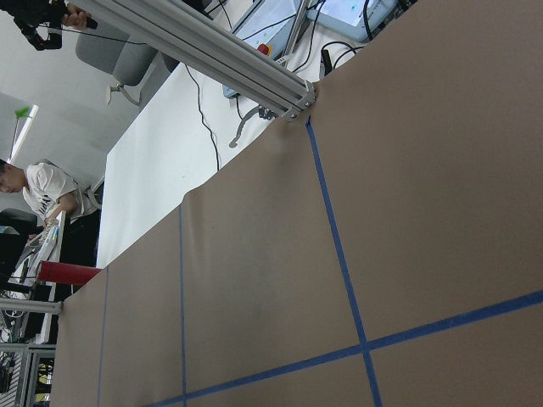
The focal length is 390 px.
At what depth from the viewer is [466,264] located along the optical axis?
1.295 feet

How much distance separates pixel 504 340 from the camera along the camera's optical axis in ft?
1.161

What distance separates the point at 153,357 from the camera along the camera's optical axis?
31.88 inches

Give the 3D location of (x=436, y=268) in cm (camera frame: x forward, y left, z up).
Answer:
(41.6, -17.4, -7.0)

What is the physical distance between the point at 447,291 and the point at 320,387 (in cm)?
20.3

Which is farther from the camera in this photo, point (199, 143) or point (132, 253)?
point (199, 143)

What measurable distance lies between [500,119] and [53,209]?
2545 millimetres

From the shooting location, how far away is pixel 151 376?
800mm

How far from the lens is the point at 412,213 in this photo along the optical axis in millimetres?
453

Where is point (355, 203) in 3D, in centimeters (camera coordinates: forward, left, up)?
(51.9, -10.9, -0.1)

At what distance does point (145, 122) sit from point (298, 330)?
1194mm

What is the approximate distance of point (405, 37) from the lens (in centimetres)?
52.3

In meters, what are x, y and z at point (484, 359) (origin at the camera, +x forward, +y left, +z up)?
(0.362, -0.196, -0.145)

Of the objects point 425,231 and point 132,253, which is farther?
point 132,253

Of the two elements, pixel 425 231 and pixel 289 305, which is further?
pixel 289 305

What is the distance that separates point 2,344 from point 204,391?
5.119 feet

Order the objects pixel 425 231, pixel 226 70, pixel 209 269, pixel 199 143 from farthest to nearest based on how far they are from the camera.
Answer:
pixel 199 143 > pixel 209 269 > pixel 226 70 > pixel 425 231

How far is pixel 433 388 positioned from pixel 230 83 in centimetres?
45.7

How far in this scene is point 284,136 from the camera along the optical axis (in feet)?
2.178

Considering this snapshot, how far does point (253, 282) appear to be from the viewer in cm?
63.2

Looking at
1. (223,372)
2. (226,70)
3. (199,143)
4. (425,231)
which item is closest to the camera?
(425,231)

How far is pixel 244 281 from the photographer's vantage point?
2.133ft

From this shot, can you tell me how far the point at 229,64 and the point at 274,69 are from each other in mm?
66
